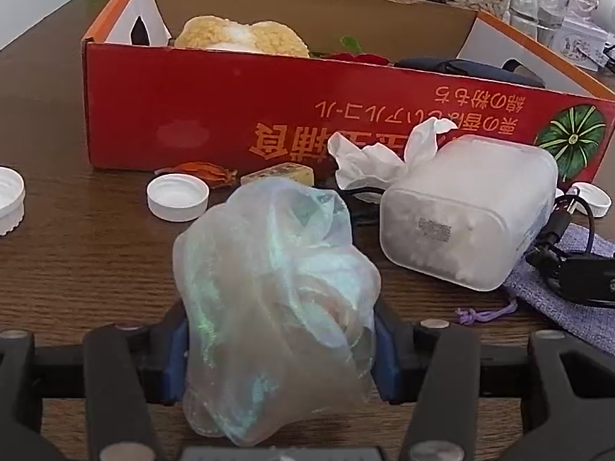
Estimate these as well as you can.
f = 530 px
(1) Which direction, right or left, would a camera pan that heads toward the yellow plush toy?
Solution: left
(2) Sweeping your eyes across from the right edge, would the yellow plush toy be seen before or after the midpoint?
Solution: after
